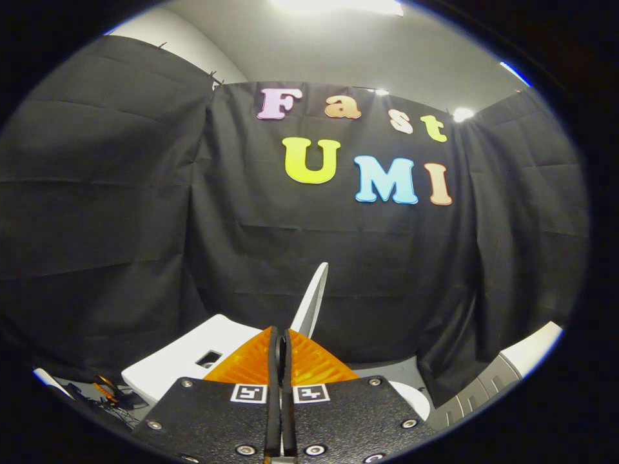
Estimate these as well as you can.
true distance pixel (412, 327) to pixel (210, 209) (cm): 143.8
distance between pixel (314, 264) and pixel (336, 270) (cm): 12.1
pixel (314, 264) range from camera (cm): 108.6
